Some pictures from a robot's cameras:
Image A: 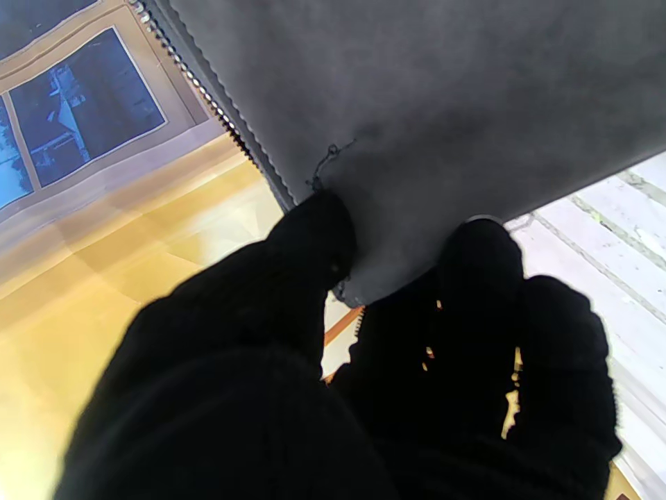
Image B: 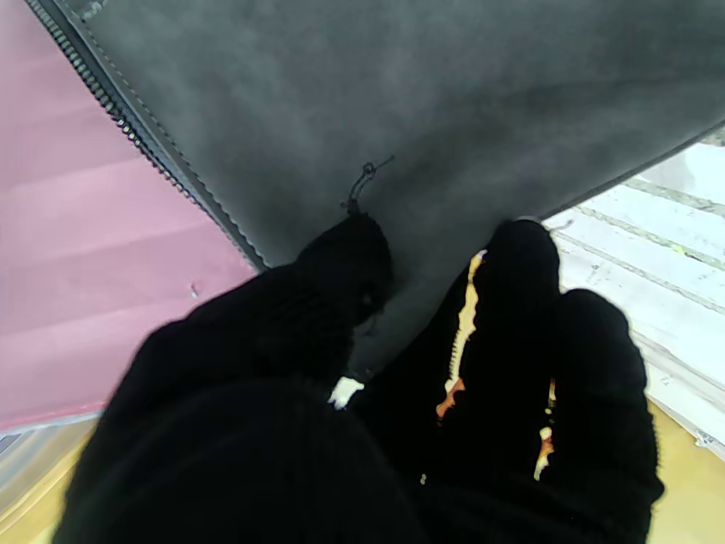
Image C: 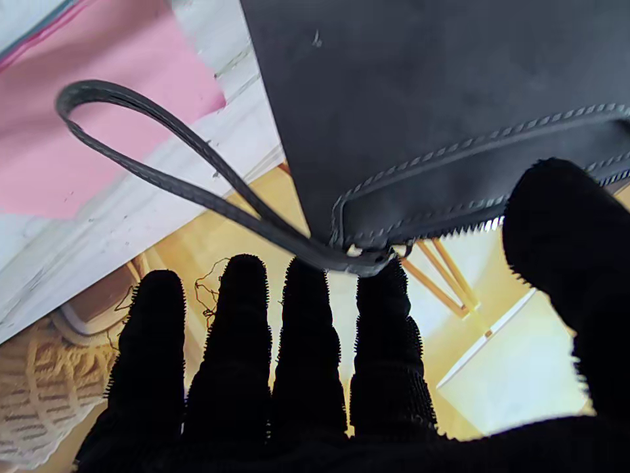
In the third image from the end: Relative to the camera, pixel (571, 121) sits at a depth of 0.122 m.
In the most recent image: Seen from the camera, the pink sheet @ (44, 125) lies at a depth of 0.188 m.
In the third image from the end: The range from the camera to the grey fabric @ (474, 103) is 0.122 m.
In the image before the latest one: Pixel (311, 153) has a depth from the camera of 0.127 m.
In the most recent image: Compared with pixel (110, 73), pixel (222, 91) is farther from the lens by 0.090 m.
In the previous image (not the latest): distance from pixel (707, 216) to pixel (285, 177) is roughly 0.214 m
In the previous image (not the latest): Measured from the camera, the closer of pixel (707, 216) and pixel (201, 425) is pixel (201, 425).
